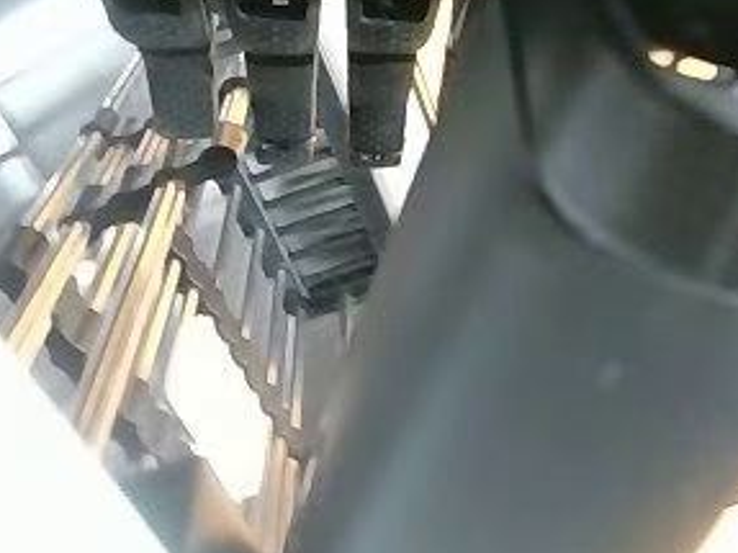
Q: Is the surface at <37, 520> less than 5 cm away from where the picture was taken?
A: no
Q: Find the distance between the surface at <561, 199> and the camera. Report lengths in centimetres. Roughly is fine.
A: 6 cm
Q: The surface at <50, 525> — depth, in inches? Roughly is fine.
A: 4 in
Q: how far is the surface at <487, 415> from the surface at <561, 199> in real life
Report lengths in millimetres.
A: 20 mm
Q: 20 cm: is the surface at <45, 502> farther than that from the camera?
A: no
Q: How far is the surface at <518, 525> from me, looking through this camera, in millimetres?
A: 71 mm
